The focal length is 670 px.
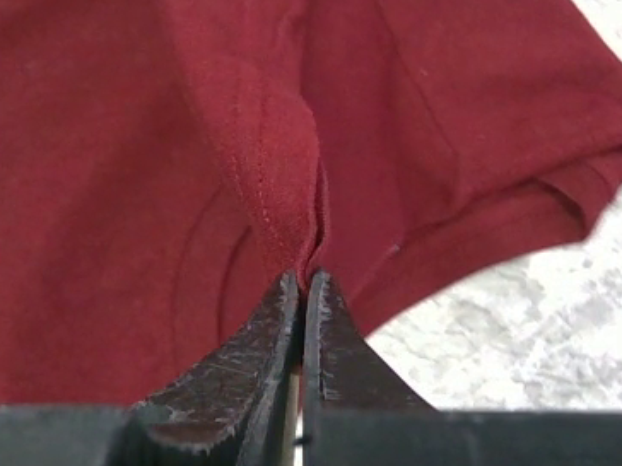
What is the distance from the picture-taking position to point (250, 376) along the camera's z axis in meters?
0.089

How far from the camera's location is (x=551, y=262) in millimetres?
288

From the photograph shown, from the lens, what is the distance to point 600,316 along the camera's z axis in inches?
11.40

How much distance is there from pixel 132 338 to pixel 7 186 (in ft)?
0.253

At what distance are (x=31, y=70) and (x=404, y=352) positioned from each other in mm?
189

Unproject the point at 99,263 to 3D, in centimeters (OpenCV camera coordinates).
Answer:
(-8.2, 1.2, 26.4)

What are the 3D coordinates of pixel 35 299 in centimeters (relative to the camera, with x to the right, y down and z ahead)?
(-10.6, 2.5, 26.0)

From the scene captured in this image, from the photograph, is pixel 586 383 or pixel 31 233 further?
pixel 586 383

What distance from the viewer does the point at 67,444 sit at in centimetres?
3.4

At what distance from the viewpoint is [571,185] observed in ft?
0.909

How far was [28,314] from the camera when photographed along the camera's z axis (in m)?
0.259

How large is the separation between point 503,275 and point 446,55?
0.318 ft

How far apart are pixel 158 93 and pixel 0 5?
7.1 cm

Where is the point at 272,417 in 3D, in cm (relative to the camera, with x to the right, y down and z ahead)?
(-0.4, 2.0, 7.5)

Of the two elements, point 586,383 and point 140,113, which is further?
point 586,383

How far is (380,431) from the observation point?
33mm

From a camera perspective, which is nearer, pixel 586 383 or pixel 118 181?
pixel 118 181

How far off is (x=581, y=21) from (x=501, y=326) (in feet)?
0.446

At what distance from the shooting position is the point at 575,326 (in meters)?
0.288

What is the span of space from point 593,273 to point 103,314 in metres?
0.206

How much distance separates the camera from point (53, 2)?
0.266 meters
